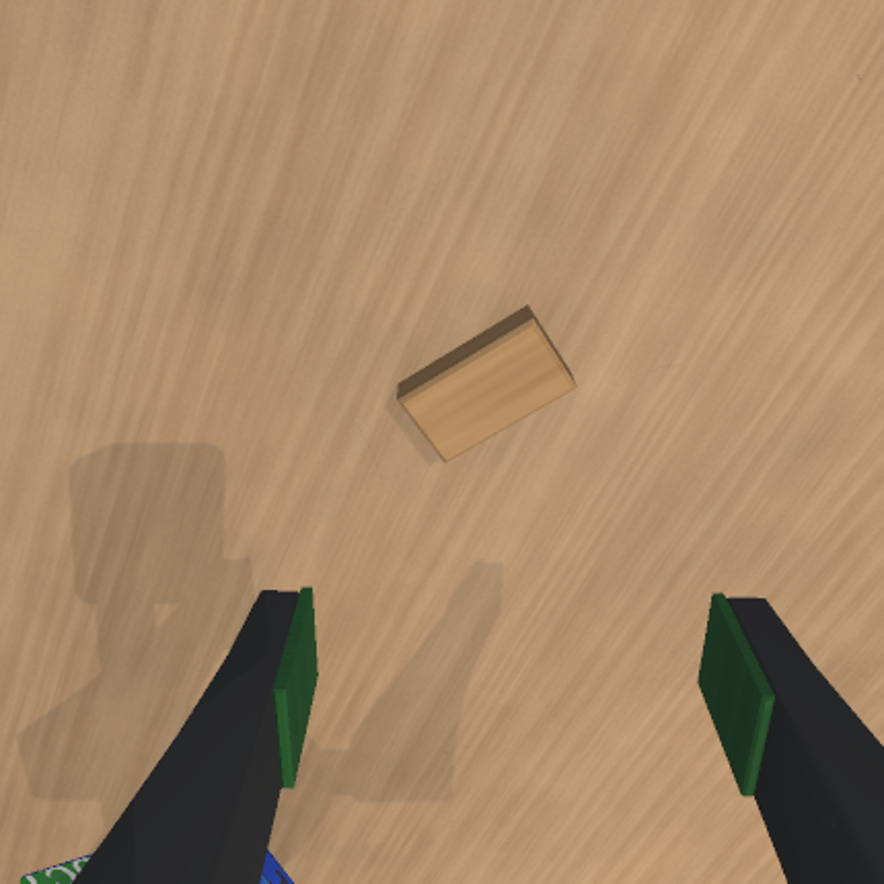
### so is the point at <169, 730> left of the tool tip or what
Yes

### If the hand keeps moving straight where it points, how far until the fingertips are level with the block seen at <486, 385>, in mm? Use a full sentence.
Looking down the gripper's axis, the fingertips are behind the block seen at <486, 385> by 75 millimeters.

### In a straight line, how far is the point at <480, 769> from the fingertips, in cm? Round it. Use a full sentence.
The separation between the fingertips and the point at <480, 769> measures 16 centimeters.

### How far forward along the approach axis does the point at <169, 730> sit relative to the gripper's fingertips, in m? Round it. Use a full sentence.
Ignoring sideways offset, the point at <169, 730> is ahead of the fingertips along the tool axis by 0.09 meters.

